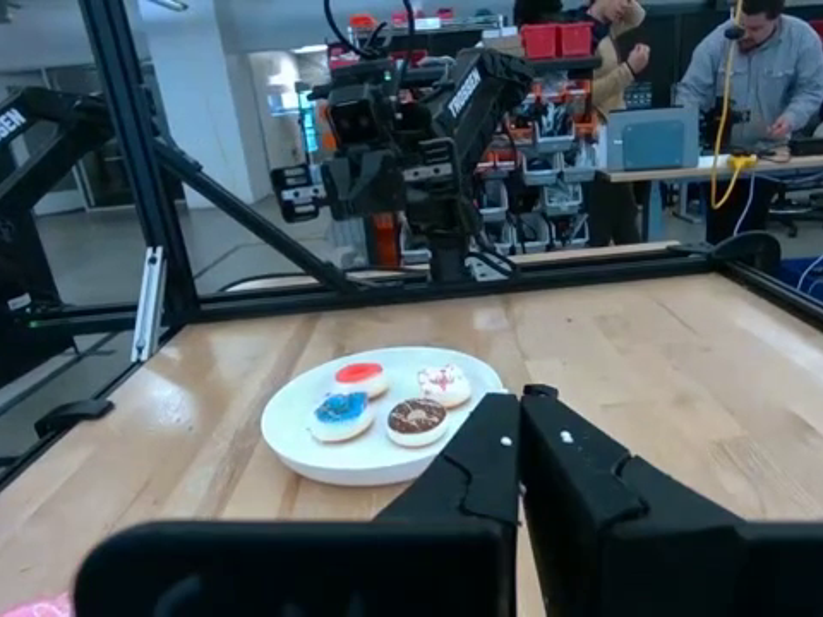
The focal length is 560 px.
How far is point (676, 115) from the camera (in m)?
2.201
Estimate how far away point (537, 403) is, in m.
0.096
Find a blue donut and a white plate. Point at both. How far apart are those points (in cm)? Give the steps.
Blue donut: pixel (343, 408), depth ≈ 43.8 cm
White plate: pixel (366, 461), depth ≈ 40.4 cm
Difference in the image plane ≈ 4.0 cm
Depth difference = 43.8 − 40.4 = 3.4 cm
Distance = √(difference in the image plane² + depth difference²) = √(4.0² + 3.4²) = 5.2 cm
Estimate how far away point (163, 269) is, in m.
0.687
